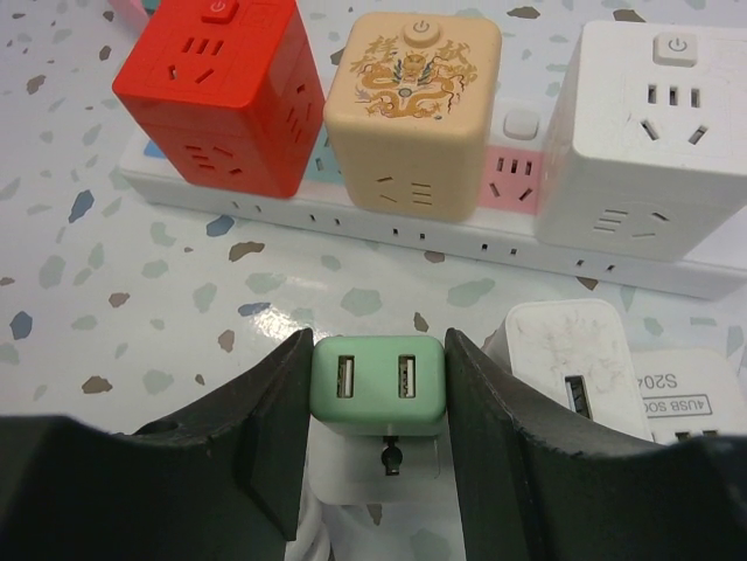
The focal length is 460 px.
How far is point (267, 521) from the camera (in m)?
0.089
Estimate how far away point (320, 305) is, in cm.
22.5
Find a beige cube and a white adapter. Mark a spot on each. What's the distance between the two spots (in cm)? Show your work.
Beige cube: pixel (409, 110), depth ≈ 15.2 cm
White adapter: pixel (644, 174), depth ≈ 13.9 cm
Offset in the image plane ≈ 7.5 cm
Depth offset = 15.2 - 13.9 = 1.3 cm
Straight-line distance = sqrt(offset in the image plane^2 + depth offset^2) = sqrt(7.5^2 + 1.3^2) = 7.6 cm
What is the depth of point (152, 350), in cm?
22.5
